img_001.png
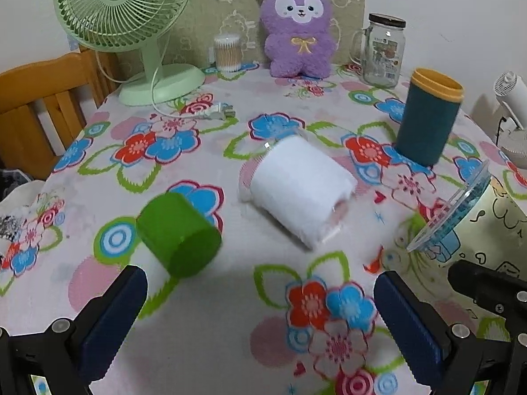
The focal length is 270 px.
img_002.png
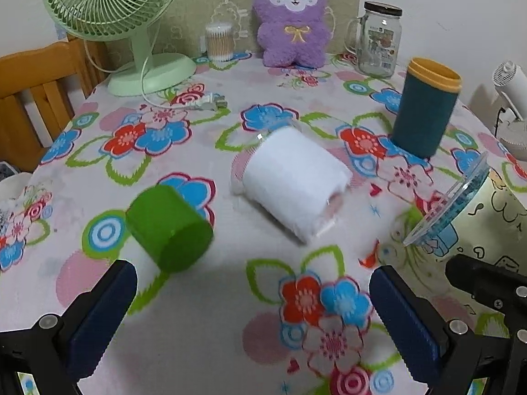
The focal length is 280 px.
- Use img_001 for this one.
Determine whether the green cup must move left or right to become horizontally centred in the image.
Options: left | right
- right
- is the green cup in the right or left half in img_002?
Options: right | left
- left
